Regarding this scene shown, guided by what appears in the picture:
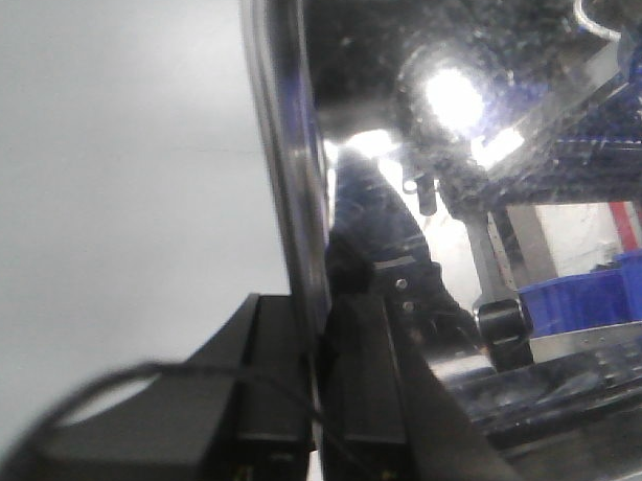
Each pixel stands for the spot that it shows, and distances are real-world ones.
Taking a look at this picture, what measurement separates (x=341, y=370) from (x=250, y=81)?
239 millimetres

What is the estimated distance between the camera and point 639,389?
24.9 cm

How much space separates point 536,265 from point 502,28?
0.366 ft

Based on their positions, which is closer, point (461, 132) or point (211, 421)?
point (211, 421)

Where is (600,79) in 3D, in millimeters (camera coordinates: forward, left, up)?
(252, -136, 78)

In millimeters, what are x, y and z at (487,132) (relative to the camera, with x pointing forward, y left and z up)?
(243, -78, 51)

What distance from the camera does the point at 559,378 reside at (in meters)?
0.248

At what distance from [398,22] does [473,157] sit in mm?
70

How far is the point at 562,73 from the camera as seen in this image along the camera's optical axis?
0.244 metres

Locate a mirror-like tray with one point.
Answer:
[488, 151]

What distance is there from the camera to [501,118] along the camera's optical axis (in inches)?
9.54

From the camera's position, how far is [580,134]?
0.250 meters

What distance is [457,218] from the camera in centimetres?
23.8

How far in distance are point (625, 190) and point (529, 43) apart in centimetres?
9.0

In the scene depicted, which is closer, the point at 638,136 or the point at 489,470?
the point at 489,470

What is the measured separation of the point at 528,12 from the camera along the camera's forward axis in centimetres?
24.2

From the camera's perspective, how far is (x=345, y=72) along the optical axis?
22.0cm
